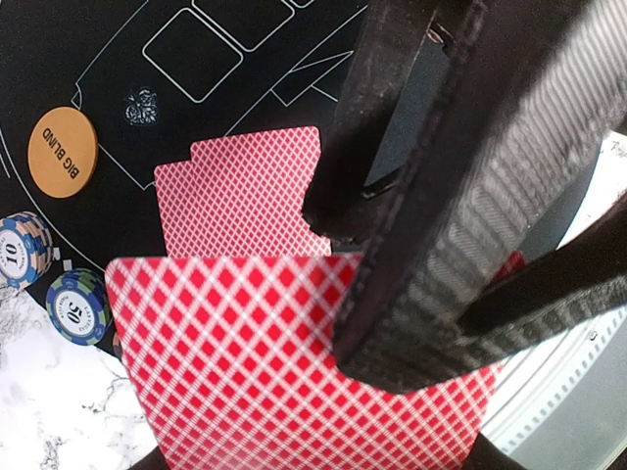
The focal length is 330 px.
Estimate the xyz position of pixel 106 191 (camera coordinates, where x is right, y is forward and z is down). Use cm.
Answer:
(-11.1, 14.7, -2.6)

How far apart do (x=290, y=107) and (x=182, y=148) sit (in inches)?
2.22

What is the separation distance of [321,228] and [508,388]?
25.0cm

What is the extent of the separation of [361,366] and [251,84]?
145 mm

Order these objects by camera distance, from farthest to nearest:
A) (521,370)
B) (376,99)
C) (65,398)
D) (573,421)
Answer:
(573,421)
(521,370)
(65,398)
(376,99)

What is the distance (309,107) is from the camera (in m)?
0.15

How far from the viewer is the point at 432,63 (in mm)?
154

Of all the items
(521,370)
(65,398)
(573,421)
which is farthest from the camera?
(573,421)

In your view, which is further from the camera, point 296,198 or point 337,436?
point 296,198

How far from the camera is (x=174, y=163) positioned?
149 millimetres

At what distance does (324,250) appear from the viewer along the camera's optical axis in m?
0.17

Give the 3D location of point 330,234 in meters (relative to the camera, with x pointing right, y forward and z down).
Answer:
(0.003, 0.083, -0.002)

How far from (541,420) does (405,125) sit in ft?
1.04

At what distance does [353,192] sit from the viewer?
0.08m

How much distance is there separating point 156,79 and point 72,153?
5.9 cm

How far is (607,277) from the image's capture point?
0.108 ft

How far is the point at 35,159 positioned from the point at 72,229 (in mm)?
46

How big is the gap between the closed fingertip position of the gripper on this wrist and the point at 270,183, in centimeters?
10.7

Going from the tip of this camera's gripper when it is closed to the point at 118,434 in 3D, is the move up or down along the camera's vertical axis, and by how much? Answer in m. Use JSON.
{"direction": "down", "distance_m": 0.092}

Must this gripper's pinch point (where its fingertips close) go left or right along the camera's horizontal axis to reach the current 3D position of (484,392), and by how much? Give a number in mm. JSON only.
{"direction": "right", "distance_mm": 29}

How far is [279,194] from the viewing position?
0.525 feet

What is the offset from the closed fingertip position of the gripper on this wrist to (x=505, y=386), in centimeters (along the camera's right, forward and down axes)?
(15.2, 13.4, 6.7)

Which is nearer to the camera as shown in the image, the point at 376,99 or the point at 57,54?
the point at 376,99

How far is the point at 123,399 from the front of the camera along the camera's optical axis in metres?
0.18

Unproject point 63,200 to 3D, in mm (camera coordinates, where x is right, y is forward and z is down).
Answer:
(-141, 143, -23)

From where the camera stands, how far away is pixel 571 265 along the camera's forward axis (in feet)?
0.12

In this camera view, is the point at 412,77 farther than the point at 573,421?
No
